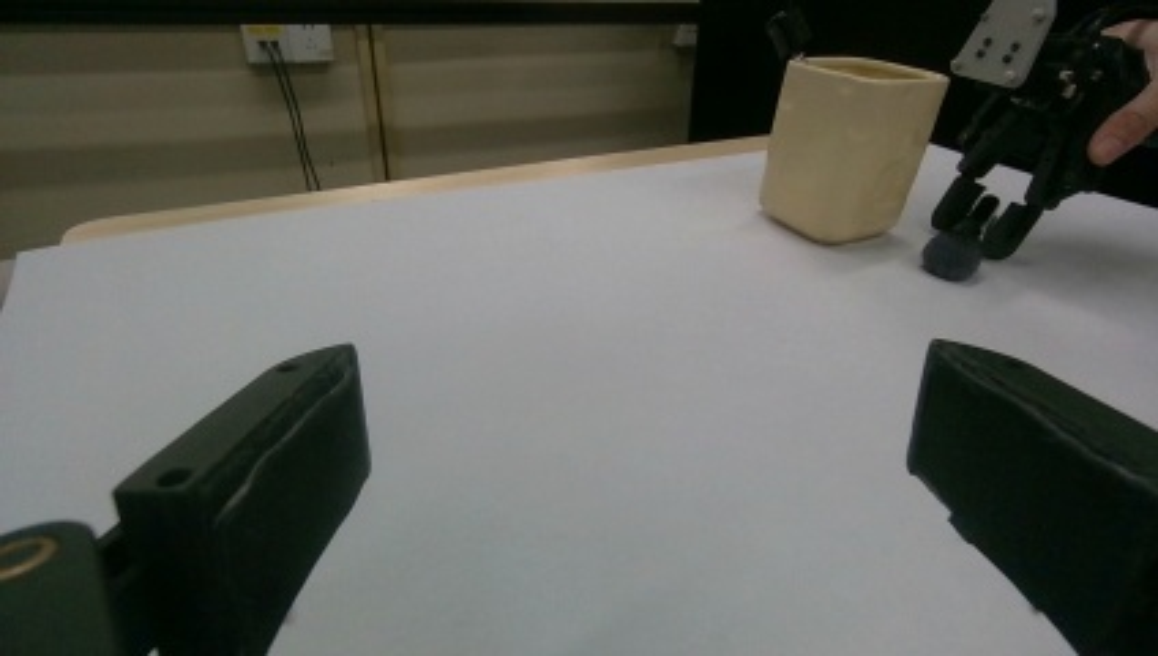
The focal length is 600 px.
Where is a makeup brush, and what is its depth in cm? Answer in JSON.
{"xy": [951, 252], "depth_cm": 37.0}
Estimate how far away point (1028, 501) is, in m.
0.07
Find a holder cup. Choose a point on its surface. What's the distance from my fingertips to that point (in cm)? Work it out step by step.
Where the fingertips would meet: pixel (630, 368), depth: about 11.4 cm
Holder cup: pixel (850, 143), depth: about 36.8 cm
Ahead = object depth - fingertip depth = 36.8 - 11.4 = 25.4 cm
Right of the fingertips: about 15.9 cm
Down from the fingertips: about -12.3 cm
Total distance = sqrt(ahead^2 + right^2 + down^2) = sqrt(25.4^2 + 15.9^2 + (-12.3)^2) = 32.4 cm
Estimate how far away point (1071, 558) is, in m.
0.07
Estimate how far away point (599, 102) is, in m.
1.68
